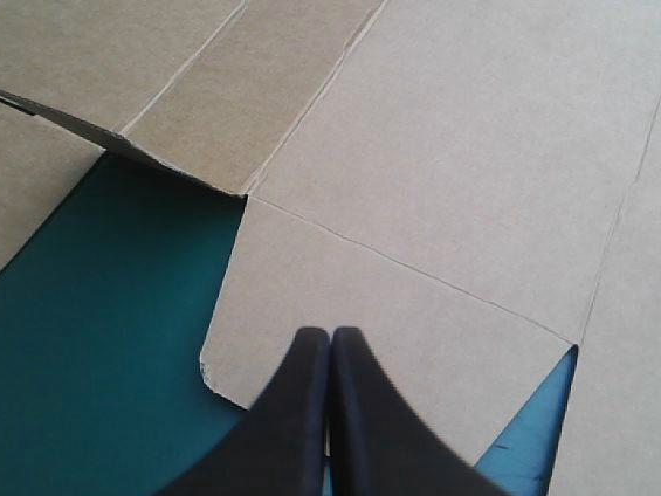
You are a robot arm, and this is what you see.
- From where the camera is, is the spot at (226, 105) the more distant one compared to the spot at (582, 338)?
a: No b: Yes
- b
- Measure the straight-line distance from the spot at (135, 336) to the spot at (582, 338).
a: 0.054m b: 0.108m c: 0.214m
- c
- What's the camera depth reading for the spot at (644, 256)?
a: 0.174m b: 0.102m c: 0.296m d: 0.504m
- c
- distance from camera to the spot at (135, 336)?
a: 0.135m b: 0.288m
- b
- Are the camera and the spot at (452, 388) separated by more than 0.64m?
a: Yes b: No
- b
- the depth at the spot at (517, 27)?
a: 0.550m b: 0.262m c: 0.181m d: 0.380m
- d
- distance from camera to the spot at (217, 131)?
a: 0.183m b: 0.346m
- b
- Can you measure the spot at (226, 105) to the spot at (644, 256)?
a: 0.126m b: 0.064m c: 0.032m d: 0.248m
- d
